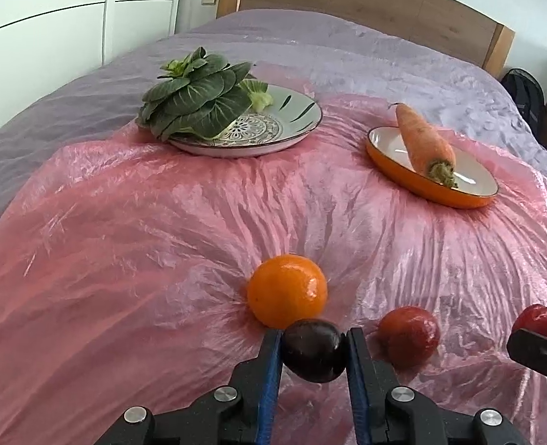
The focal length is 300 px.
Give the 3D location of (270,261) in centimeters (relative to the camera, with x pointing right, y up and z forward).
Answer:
(-0.2, -1.9, 14.7)

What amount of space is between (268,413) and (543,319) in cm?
15.4

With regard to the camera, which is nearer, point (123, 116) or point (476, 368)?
point (476, 368)

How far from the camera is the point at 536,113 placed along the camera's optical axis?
1088 mm

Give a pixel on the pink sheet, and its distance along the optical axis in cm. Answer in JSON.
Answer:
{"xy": [139, 224], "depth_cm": 17.0}

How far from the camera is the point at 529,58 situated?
105.9 cm

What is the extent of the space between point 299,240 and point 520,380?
0.170m

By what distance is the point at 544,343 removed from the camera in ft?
0.307

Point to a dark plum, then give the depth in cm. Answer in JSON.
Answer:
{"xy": [314, 350], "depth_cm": 9.8}

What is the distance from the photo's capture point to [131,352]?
115 millimetres

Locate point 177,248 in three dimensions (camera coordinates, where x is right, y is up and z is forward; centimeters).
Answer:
(-5.5, -1.4, 16.4)

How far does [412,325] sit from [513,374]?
84 mm

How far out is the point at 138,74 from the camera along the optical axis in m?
0.436

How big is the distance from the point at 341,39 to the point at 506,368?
1.152 m

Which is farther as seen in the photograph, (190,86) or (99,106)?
(99,106)

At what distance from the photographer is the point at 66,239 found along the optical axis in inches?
5.81

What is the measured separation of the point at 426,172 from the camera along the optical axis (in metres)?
0.269

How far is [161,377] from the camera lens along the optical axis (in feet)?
0.363

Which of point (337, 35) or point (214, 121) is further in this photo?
point (337, 35)
